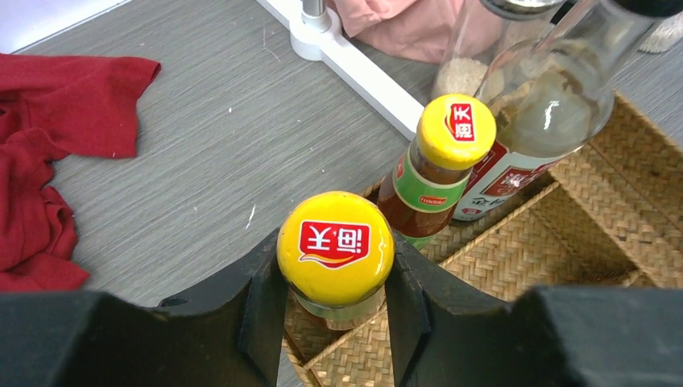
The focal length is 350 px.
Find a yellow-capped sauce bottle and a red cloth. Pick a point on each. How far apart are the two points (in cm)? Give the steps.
Yellow-capped sauce bottle: at (335, 244), depth ≈ 10.7 cm
Red cloth: at (48, 161), depth ≈ 34.4 cm
Gap in the image plane ≈ 29.5 cm
Depth gap = 34.4 - 10.7 = 23.7 cm
Straight-line distance = sqrt(gap in the image plane^2 + depth gap^2) = sqrt(29.5^2 + 23.7^2) = 37.8 cm
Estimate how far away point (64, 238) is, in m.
0.316
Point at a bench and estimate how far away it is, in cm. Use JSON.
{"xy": [209, 121], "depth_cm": 36.9}
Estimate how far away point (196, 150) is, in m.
0.358
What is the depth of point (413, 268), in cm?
9.9
